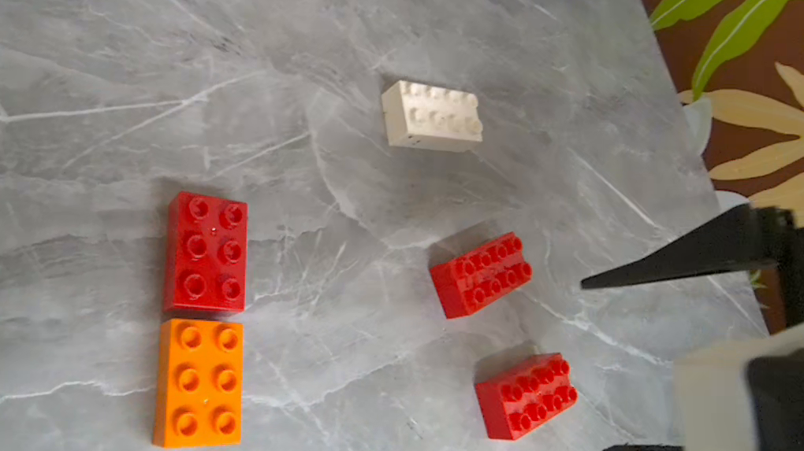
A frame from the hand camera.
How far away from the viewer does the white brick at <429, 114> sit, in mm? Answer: 325mm
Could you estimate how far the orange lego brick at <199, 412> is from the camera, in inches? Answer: 8.5in
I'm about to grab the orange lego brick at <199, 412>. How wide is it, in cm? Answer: 3.3cm
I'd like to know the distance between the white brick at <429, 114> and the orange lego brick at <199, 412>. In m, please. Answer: 0.212m
